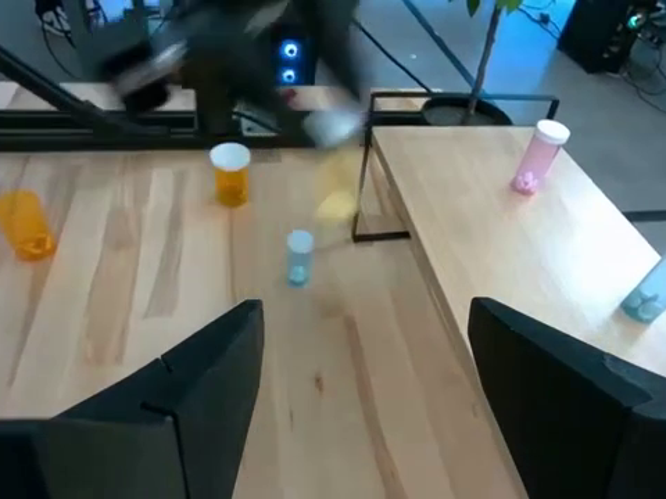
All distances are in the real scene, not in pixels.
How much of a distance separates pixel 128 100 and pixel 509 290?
266mm

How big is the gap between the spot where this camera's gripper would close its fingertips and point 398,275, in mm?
408

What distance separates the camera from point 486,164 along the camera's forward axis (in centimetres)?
42.6

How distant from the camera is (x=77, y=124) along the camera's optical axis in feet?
2.00

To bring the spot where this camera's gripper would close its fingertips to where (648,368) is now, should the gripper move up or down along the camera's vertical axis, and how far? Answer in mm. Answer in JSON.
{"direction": "down", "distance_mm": 58}

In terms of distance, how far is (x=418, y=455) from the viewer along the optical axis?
37.5 cm

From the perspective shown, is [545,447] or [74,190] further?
[74,190]

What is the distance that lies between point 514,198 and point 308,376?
0.795ft

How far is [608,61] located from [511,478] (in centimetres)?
370.0

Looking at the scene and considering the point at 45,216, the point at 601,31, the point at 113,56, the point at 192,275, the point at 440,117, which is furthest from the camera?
the point at 601,31

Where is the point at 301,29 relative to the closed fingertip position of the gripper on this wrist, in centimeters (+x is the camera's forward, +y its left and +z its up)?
(11.7, 2.6, 12.9)

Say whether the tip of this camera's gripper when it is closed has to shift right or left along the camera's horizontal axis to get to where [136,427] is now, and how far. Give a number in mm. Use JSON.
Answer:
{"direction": "left", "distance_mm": 33}

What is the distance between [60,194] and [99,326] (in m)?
0.21

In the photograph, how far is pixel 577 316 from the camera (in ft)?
1.01

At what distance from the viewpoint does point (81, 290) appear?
0.45 meters

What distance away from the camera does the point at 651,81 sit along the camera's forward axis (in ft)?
10.42

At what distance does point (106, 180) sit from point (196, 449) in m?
0.58

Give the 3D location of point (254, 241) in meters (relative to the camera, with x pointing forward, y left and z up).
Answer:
(0.524, 0.091, 0.009)

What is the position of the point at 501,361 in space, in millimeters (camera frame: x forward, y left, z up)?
(90, -34, -22)

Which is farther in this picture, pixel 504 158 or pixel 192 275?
pixel 192 275

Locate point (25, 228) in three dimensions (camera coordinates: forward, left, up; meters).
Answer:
(0.454, 0.312, 0.022)

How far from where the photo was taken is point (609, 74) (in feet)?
10.69

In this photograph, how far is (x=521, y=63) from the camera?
10.498ft

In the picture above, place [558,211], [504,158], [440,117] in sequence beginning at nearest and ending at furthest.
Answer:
[558,211] → [504,158] → [440,117]

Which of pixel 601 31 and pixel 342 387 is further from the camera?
pixel 601 31

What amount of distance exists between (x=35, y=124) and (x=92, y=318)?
1.114 ft

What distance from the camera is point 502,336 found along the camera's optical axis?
3.50 inches
